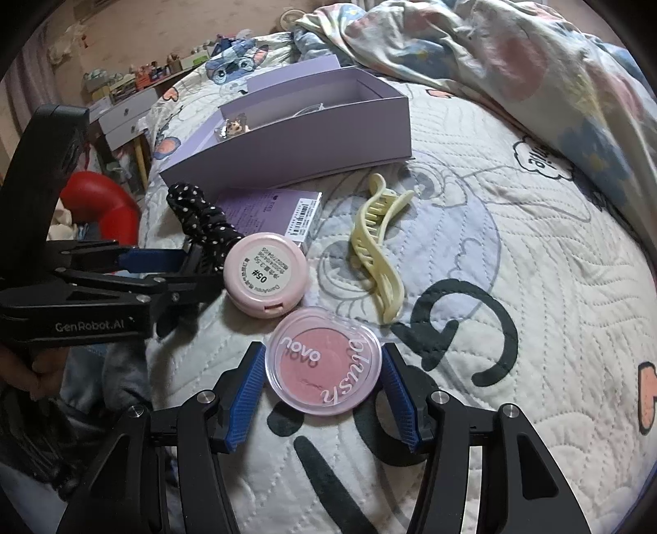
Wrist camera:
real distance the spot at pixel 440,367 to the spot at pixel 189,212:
0.180 m
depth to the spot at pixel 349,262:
0.160 m
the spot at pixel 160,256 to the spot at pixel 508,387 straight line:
0.242 m
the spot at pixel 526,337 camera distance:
0.108 m
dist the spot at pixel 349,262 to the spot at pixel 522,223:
0.149 m
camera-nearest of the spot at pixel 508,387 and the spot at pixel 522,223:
the spot at pixel 508,387
